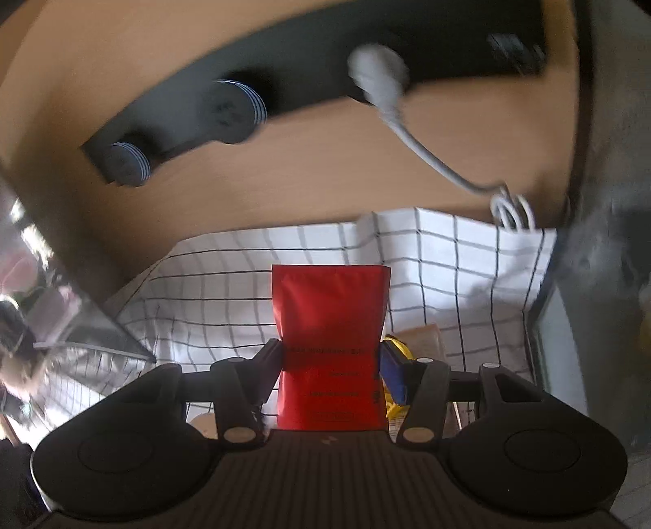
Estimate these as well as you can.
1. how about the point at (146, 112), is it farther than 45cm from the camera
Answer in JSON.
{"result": false}
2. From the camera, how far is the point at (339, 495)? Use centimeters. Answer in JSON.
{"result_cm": 3.9}
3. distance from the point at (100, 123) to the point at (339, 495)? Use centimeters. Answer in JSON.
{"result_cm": 38.8}
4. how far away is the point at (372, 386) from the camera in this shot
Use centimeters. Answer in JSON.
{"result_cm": 11.7}
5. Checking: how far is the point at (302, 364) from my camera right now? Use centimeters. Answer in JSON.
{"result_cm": 11.9}
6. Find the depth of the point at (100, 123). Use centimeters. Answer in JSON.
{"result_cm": 23.6}
